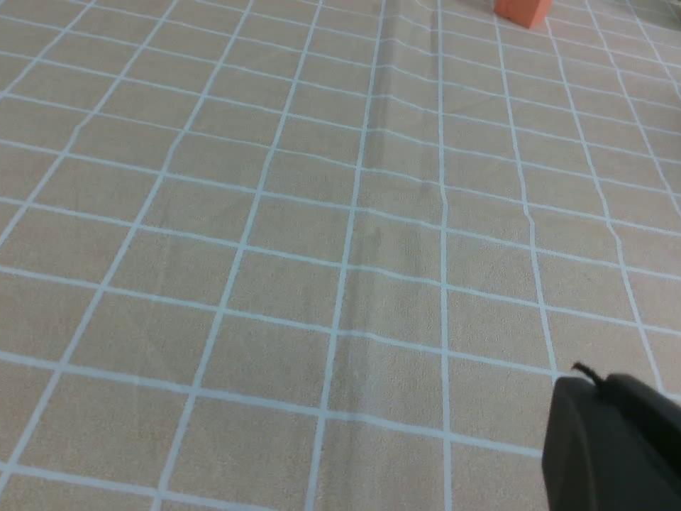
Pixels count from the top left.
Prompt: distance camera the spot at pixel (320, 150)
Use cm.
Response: The depth is 35.5 centimeters.

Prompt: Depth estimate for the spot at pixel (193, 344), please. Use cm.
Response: Close to 24.8 centimeters.

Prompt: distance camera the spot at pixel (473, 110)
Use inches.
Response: Roughly 16.5 inches from the viewpoint.

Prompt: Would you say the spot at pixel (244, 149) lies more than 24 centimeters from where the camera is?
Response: yes

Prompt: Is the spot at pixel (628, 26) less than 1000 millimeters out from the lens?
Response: yes

